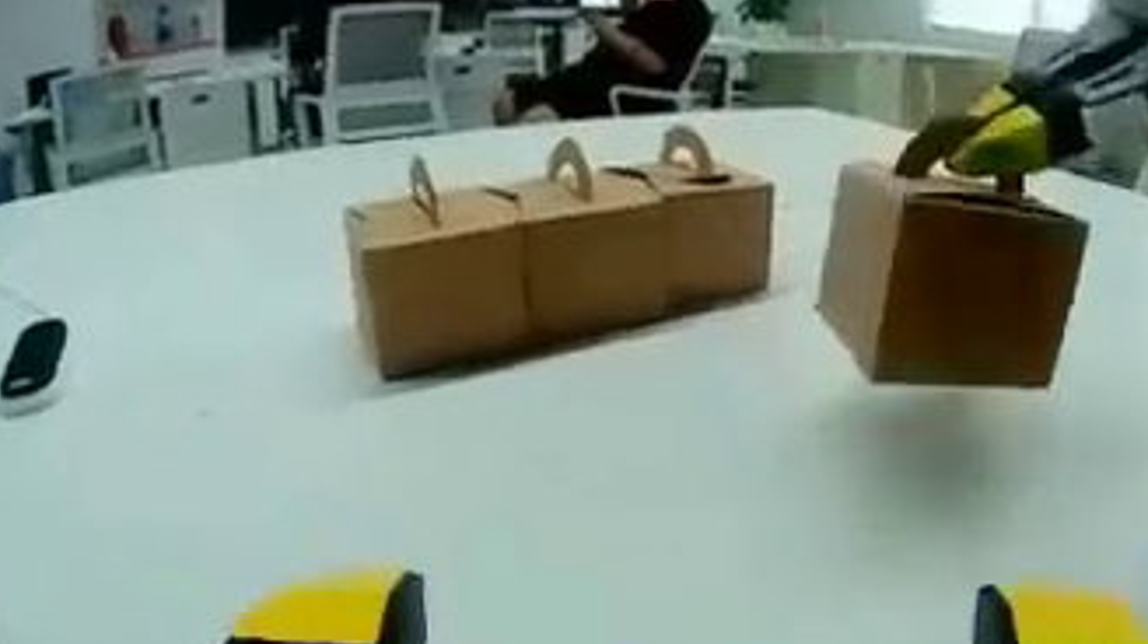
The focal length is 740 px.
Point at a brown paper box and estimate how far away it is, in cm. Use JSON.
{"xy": [950, 278], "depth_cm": 29.1}
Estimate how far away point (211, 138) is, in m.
2.612
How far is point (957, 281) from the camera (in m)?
0.292
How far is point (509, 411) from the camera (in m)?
0.379
